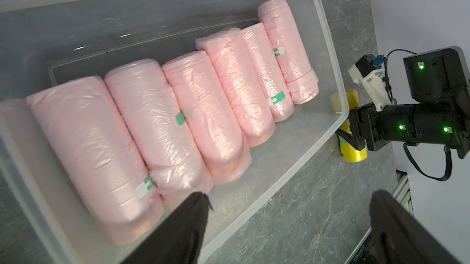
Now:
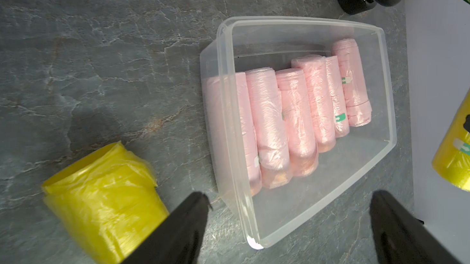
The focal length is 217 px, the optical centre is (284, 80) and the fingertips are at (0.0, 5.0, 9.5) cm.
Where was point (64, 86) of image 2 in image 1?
out of view
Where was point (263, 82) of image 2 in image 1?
[133, 82]
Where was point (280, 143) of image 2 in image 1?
[178, 156]
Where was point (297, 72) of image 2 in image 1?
[191, 58]
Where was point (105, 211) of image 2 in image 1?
out of view
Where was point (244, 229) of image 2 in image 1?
out of view
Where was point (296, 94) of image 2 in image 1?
[194, 86]
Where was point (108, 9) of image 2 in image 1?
out of view
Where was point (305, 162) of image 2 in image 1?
[227, 166]
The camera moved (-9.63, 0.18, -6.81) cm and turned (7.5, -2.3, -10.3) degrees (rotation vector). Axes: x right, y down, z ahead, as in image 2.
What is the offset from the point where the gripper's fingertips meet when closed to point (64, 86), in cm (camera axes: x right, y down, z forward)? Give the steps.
Match in image 1: out of view, so can't triangulate
Depth by eye ~ 18.1 cm
Right of the camera = (x - centre x) * depth / focal length = (64 - 284) * 18.1 / 217 = -18.4 cm
Down from the camera = (y - centre y) * depth / focal length = (86 - 80) * 18.1 / 217 = 0.5 cm
From the fingertips = (right, down, depth) - fingertips = (-18.4, 0.5, 18.1) - (0.0, 5.0, 9.5) = (-18.4, -4.5, 8.6) cm
Between the fingers? no
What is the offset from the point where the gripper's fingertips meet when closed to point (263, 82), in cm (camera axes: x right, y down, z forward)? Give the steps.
Match in image 1: (133, 82)
Lens distortion: small
Without the rotation = (133, 82) rotated by (-7.5, 2.3, 10.3) degrees = (145, 84)
Shift in x = 145 - 263 = -118 px
Pixels from centre = 145 - 284 = -139 px
Depth = (focal length * move right - pixels from centre * move ahead) / shift = (217 * (-9.63) - (-139) * (-6.81)) / (-118) = (-2089.71 - 946.59) / (-118) = -3036.3 / (-118) = 25.7 cm
Right of the camera = (x - centre x) * depth / focal length = (263 - 284) * 25.7 / 217 = -2.5 cm
Down from the camera = (y - centre y) * depth / focal length = (82 - 80) * 25.7 / 217 = 0.2 cm
From the fingertips = (right, down, depth) - fingertips = (-2.5, 0.2, 25.7) - (0.0, 5.0, 9.5) = (-2.5, -4.8, 16.2) cm
Between the fingers? no
